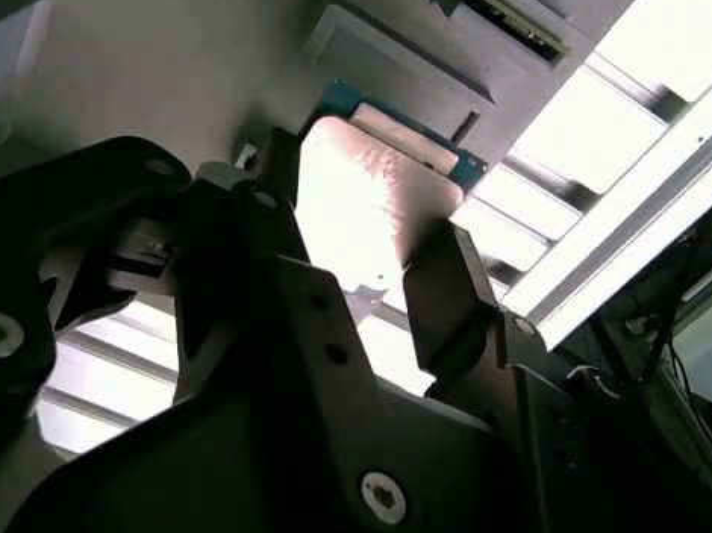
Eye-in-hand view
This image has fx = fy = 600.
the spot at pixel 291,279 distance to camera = 9.1 cm
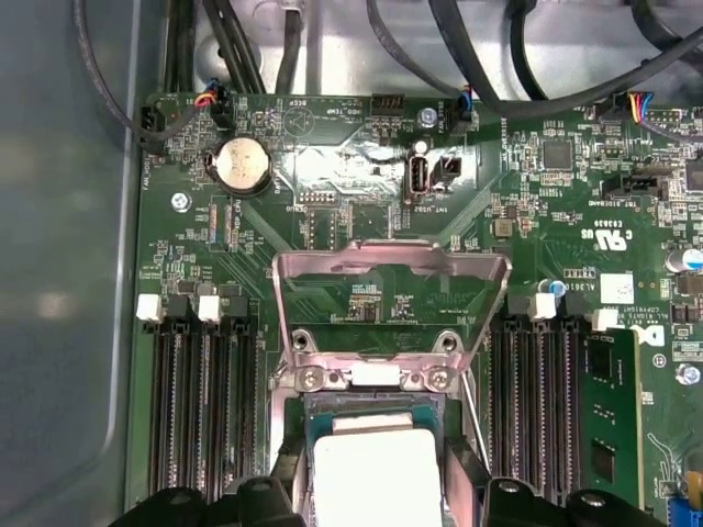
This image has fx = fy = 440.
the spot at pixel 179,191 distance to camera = 16.8 cm
